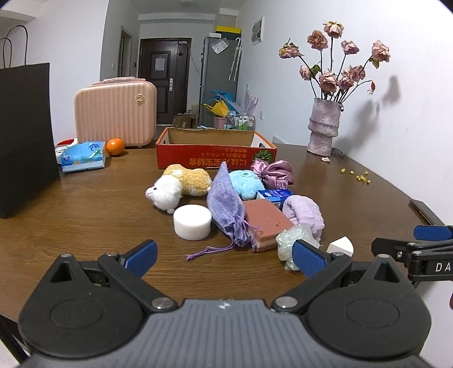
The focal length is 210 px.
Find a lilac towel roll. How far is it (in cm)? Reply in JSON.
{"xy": [301, 210], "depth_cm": 34.5}
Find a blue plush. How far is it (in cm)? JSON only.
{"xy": [246, 182], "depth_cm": 45.4}
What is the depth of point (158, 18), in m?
3.317
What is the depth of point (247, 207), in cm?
36.1
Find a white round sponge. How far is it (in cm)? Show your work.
Position in the image: (191, 219)
Opposite edges: (173, 222), (210, 222)
Size in the image = 210 - 173 = 37 px
True size ≈ 5.7 cm
Distance from the camera = focal length × true size / size in the image = 210 × 5.7 / 37 = 32.4 cm
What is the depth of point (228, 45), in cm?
269.8
